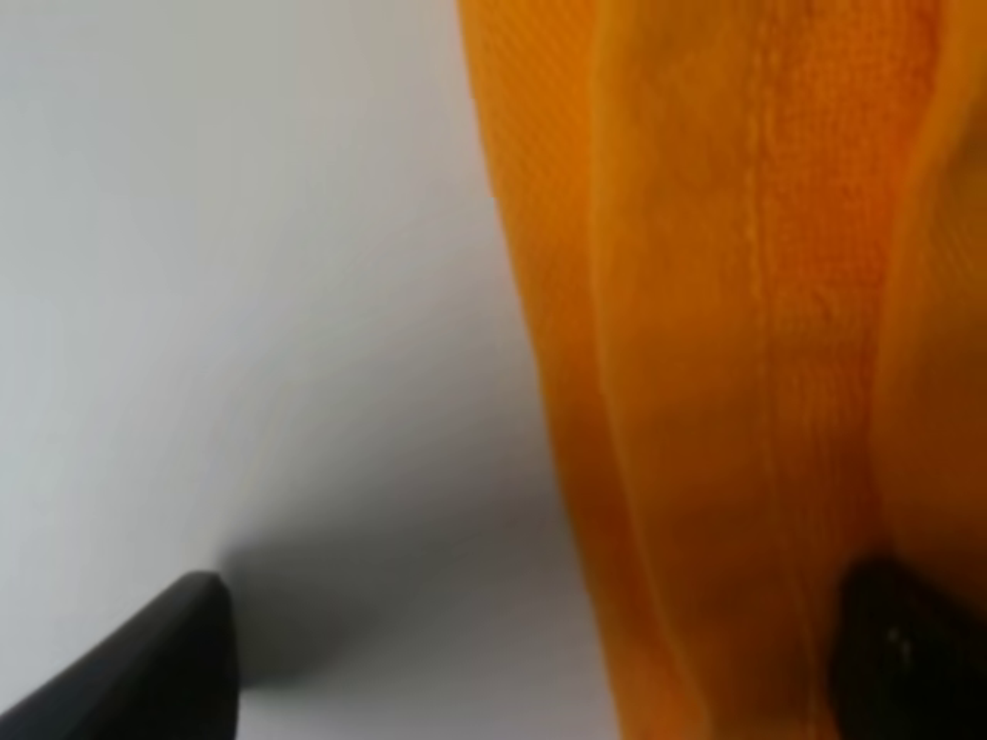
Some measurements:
How far left/right, up/down and in/out from the fingertips is the towel located at (741, 353), in mm? Roughly is fine.
It needs 25 mm to the right, 35 mm up and 1 mm forward.
